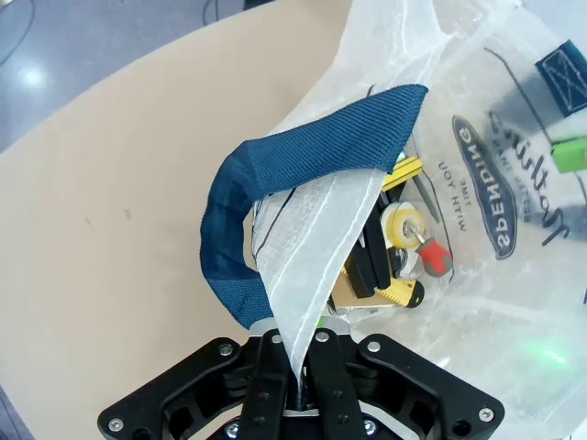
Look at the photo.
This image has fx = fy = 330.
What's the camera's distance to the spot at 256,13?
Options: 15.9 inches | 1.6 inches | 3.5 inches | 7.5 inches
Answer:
15.9 inches
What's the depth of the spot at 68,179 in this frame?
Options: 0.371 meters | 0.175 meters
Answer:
0.371 meters
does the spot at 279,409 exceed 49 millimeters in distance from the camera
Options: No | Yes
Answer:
Yes
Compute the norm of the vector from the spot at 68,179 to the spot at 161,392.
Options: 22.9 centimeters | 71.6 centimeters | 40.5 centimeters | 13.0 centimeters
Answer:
40.5 centimeters
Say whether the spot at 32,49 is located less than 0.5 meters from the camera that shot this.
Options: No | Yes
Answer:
No
